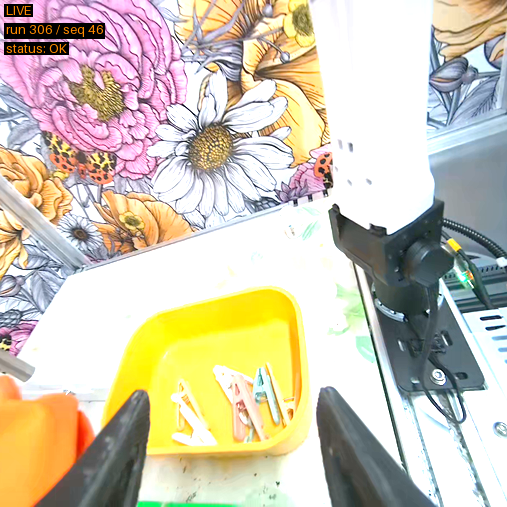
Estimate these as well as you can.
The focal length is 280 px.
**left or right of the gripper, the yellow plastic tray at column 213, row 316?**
left

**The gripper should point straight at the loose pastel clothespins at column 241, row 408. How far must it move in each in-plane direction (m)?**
right by 0.006 m, down by 0.209 m

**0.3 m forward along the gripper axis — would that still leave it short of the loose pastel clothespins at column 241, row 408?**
no

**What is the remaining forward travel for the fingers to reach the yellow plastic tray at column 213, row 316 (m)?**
0.252 m

